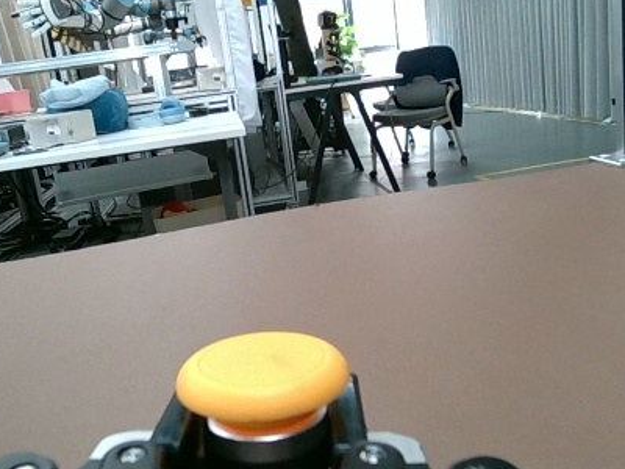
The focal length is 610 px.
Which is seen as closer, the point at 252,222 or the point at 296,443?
the point at 296,443

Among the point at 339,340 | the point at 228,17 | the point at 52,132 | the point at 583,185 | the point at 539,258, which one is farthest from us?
the point at 228,17

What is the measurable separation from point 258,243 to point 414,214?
132 millimetres

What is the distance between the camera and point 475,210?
0.502 m

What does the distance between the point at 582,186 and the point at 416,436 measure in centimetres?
37.8

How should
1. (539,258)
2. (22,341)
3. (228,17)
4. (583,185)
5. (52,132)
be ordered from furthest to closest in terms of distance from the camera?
(228,17)
(52,132)
(583,185)
(539,258)
(22,341)

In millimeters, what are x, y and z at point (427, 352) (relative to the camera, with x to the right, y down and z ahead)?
(54, 55, 291)

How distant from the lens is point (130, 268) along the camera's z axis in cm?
46.6

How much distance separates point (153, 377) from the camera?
298mm

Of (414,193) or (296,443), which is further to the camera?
(414,193)

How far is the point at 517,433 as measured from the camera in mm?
225

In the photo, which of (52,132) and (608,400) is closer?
(608,400)

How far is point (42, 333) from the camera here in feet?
1.199

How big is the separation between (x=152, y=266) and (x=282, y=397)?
35.6cm

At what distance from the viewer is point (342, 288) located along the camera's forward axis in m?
0.377

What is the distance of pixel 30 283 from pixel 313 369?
15.26 inches

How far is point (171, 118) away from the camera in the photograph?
2.062 metres

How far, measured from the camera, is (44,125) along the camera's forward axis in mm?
1801

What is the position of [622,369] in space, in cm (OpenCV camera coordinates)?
(13.0, 5.6, 25.7)

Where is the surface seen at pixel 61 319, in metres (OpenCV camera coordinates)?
(-0.159, 0.054, 0.384)

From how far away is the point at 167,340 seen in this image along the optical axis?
337 millimetres

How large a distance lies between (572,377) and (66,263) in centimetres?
40.0

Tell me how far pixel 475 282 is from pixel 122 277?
0.252m
